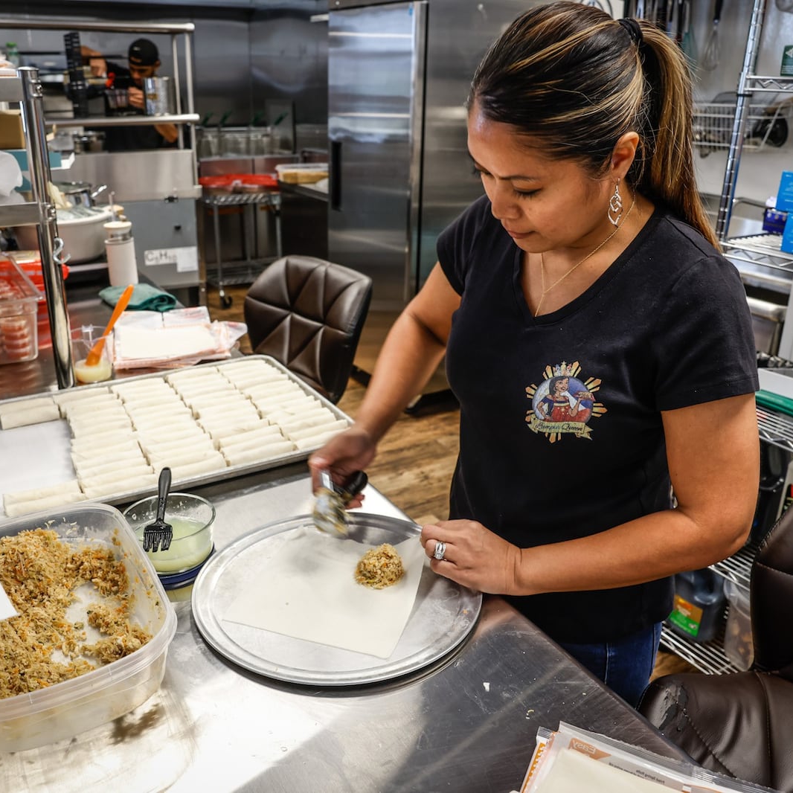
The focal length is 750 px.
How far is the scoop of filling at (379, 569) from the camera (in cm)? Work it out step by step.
Endpoints: (354, 570), (404, 570)
True size ≈ 6.8 cm
Size in pixels = 404 - 354 = 50 px
Depth = focal length × true size / size in pixels = 750 × 6.8 / 50 = 102.0 cm
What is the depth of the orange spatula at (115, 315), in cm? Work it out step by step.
Endpoints: (130, 284), (89, 366)
True size ≈ 21.9 cm
Size in pixels = √((130 - 89)² + (366 - 284)²) = 92 px
Depth = focal length × true size / size in pixels = 750 × 21.9 / 92 = 178.5 cm
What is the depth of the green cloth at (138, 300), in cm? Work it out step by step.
Endpoints: (99, 296), (178, 301)
True size ≈ 23.2 cm
Size in pixels = √((178 - 99)² + (301 - 296)²) = 79 px
Depth = focal length × true size / size in pixels = 750 × 23.2 / 79 = 220.3 cm
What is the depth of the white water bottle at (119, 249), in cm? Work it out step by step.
Endpoints: (116, 220), (125, 286)
True size ≈ 20.9 cm
Size in pixels = √((125 - 116)² + (286 - 220)²) = 67 px
Depth = focal length × true size / size in pixels = 750 × 20.9 / 67 = 234.0 cm
